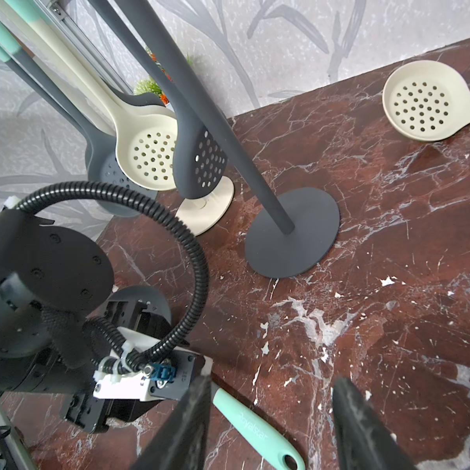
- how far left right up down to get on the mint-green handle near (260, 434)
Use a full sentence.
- To point right at the mint-green handle near (260, 434), I need to shift 8 mm to the left and 161 mm down.
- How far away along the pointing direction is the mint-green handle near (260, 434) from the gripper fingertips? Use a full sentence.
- Counting only the direction the gripper points, the mint-green handle near (260, 434) is ahead of the jaw tips by 73 mm.
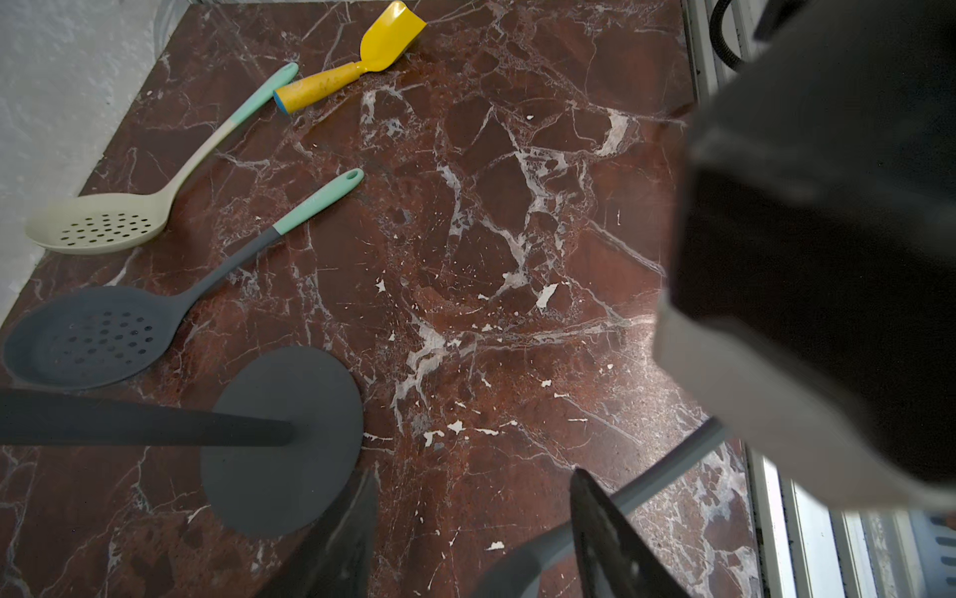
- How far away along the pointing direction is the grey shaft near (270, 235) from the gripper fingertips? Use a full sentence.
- Counting only the direction the gripper points, the grey shaft near (270, 235) is ahead of the jaw tips by 269 mm.
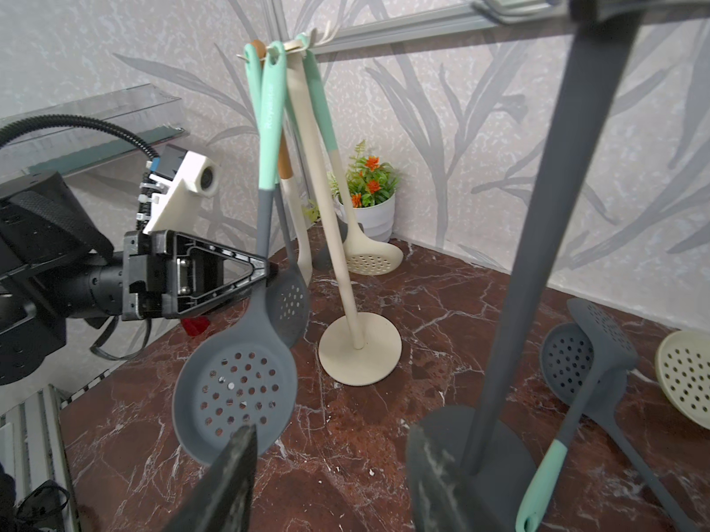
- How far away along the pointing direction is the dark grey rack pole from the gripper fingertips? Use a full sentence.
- Counting only the direction the gripper points, the dark grey rack pole is ahead of the jaw tips by 69 mm.
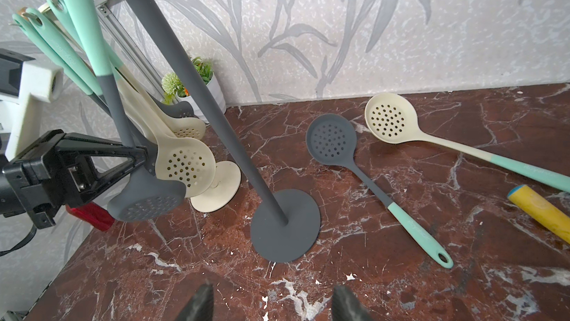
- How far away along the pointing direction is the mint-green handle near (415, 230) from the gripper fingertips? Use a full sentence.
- Counting only the direction the gripper points, the mint-green handle near (415, 230) is ahead of the jaw tips by 206 mm.
